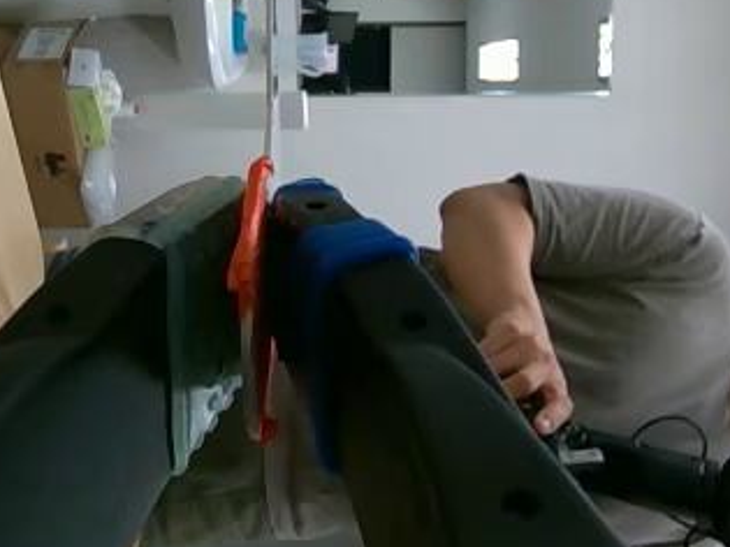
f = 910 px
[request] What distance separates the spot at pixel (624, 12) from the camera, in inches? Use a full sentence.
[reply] The spot at pixel (624, 12) has a depth from the camera of 92.5in.
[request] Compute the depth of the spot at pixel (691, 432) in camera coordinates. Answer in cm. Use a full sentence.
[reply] Measured from the camera, the spot at pixel (691, 432) is 97.1cm away.
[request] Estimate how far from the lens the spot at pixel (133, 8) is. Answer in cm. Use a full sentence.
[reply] Measured from the camera, the spot at pixel (133, 8) is 221.2cm away.
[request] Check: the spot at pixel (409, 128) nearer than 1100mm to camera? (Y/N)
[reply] N
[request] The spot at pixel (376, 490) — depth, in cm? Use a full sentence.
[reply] Along the camera's viewing axis, the spot at pixel (376, 490) is 8.8cm out.
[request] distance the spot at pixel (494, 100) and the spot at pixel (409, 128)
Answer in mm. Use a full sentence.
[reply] In the real scene, the spot at pixel (494, 100) and the spot at pixel (409, 128) are separated by 241mm, point to point.
